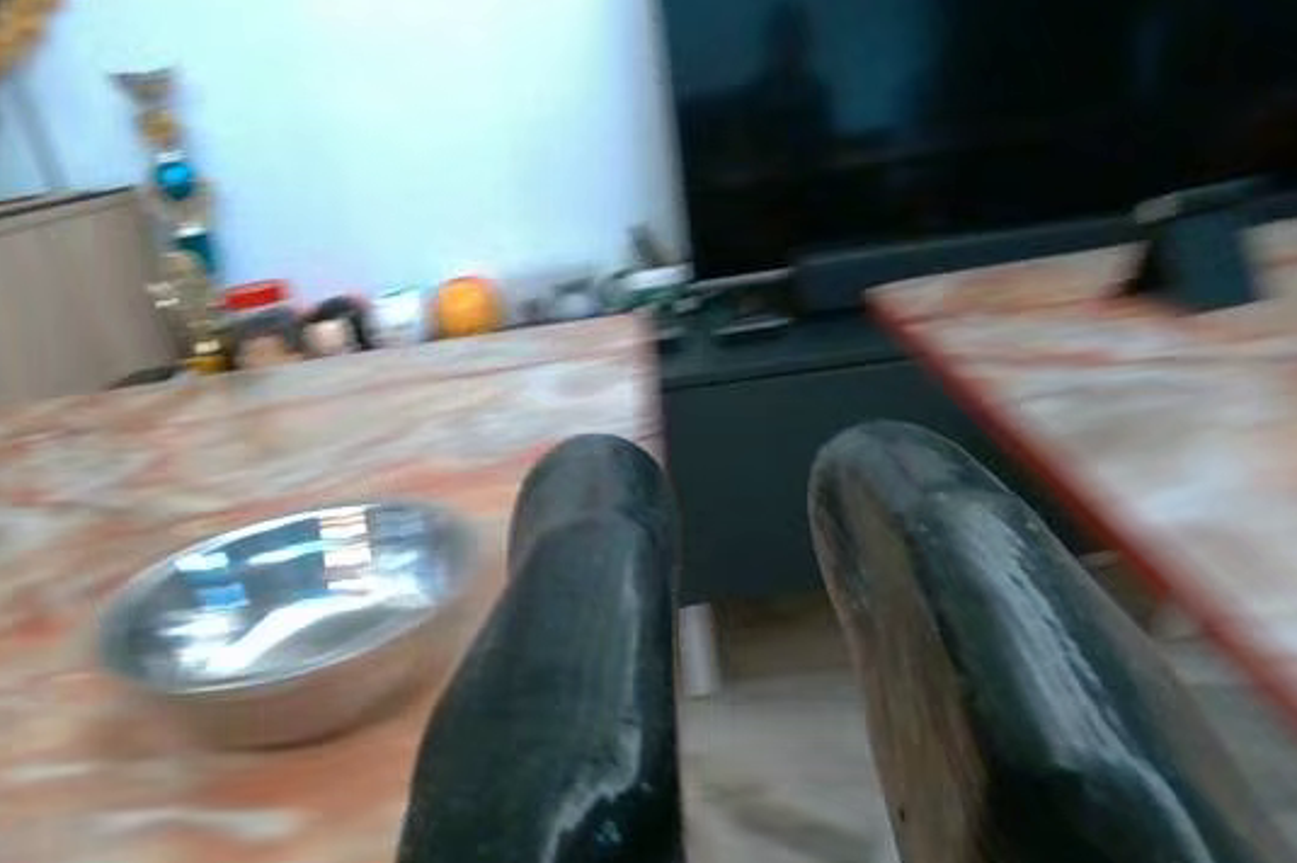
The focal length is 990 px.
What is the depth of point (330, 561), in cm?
40.3
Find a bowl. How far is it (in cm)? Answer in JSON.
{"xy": [284, 619], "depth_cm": 39.0}
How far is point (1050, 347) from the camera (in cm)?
62.0
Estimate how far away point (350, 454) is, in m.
0.632
